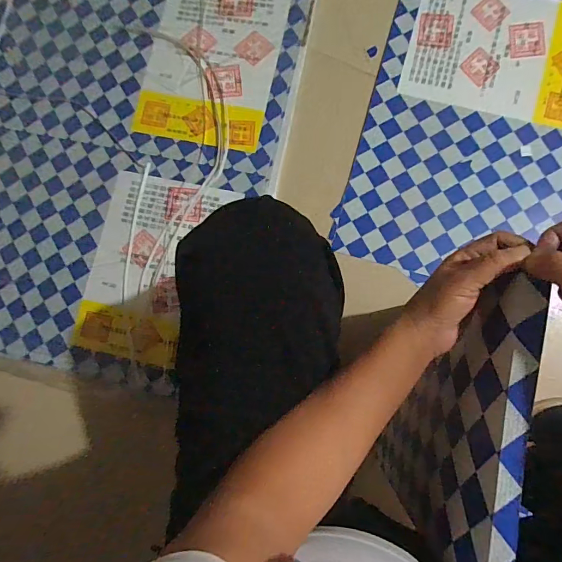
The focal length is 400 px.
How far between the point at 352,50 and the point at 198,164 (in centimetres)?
39.8

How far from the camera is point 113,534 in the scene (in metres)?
0.810

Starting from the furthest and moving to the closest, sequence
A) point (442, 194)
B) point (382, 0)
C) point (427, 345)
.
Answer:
point (382, 0)
point (442, 194)
point (427, 345)

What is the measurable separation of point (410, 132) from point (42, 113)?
77.3 cm

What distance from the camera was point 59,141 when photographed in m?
0.872

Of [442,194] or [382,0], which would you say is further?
[382,0]

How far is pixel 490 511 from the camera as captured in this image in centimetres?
30.6

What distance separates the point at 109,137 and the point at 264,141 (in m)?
0.326

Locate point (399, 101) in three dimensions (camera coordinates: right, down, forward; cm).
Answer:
(24.3, -36.3, 80.5)

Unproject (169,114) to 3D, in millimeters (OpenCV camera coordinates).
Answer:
(-224, -340, 840)

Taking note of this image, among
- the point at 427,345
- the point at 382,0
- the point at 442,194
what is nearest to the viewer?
the point at 427,345

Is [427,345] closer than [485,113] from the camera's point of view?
Yes

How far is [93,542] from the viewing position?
31.35 inches

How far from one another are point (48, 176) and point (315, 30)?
62.6cm

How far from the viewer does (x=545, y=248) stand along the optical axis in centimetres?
31.2

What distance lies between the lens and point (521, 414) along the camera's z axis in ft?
1.002

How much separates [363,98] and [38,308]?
0.780 metres

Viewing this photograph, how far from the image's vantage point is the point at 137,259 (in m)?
0.807

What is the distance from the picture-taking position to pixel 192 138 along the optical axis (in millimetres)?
822

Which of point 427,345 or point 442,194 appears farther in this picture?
point 442,194

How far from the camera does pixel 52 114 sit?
0.884 m

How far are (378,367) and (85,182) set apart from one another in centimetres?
75.5

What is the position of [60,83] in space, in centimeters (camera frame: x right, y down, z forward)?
(-46.7, -42.0, 89.5)
